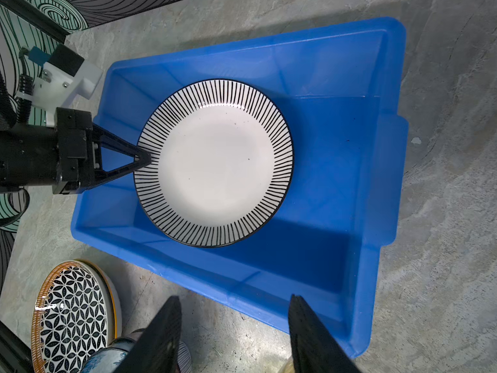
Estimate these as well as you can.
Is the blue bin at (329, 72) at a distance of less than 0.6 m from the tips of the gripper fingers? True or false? True.
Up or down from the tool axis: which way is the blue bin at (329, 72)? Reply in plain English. To aim directly at the blue bin at (329, 72), the end effector must shift, in its own frame, up.
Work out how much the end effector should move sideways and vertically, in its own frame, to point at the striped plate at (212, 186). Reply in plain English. To center the striped plate at (212, 186) on the tool axis, the gripper moves 0.025 m to the left and 0.054 m down.
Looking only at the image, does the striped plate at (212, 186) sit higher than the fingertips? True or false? True.
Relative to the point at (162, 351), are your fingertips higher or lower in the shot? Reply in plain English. In the shot, the fingertips appear higher than the point at (162, 351).
